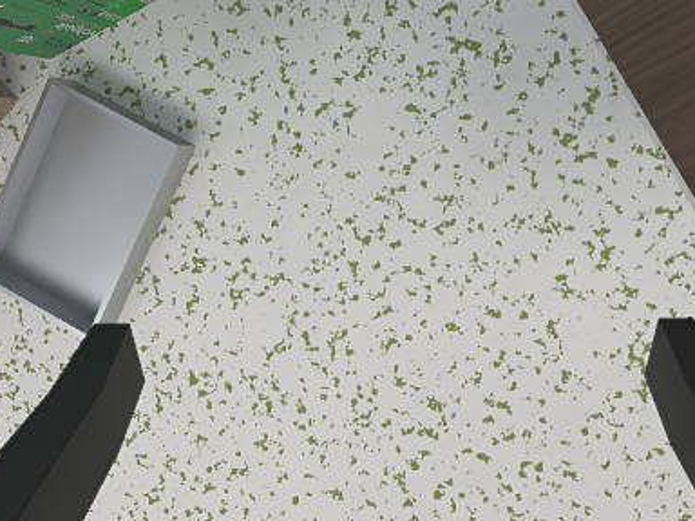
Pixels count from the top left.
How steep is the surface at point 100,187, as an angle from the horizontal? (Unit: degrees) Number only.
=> 0
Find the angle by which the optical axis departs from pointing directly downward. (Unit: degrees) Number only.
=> 16
